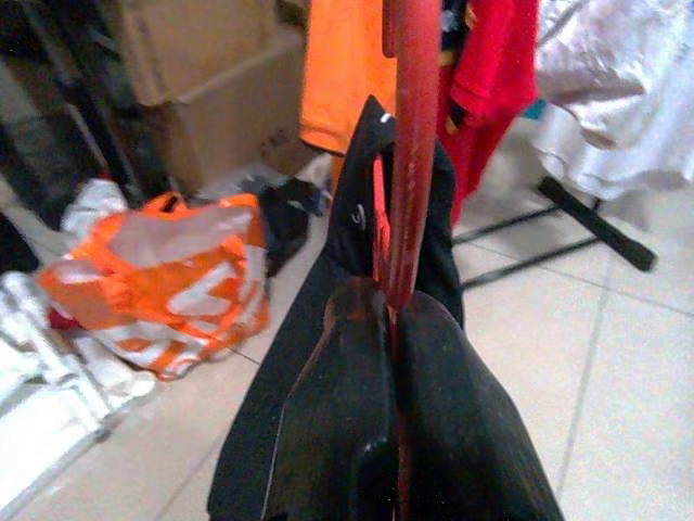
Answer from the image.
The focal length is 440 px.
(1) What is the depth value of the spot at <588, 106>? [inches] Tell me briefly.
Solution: Depth: 26.0 inches.
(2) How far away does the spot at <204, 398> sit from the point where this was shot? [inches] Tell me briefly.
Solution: 32.7 inches, roughly.
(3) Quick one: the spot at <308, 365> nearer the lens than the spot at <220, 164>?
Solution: yes
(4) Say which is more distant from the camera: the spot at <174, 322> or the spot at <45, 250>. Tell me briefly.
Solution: The spot at <45, 250> is deeper.
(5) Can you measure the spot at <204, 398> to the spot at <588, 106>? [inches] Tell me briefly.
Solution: About 32.6 inches, straight-line.
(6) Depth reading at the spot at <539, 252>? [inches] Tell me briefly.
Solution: The depth is 41.4 inches.
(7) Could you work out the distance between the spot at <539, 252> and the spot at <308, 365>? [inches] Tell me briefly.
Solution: Just about 42.7 inches.
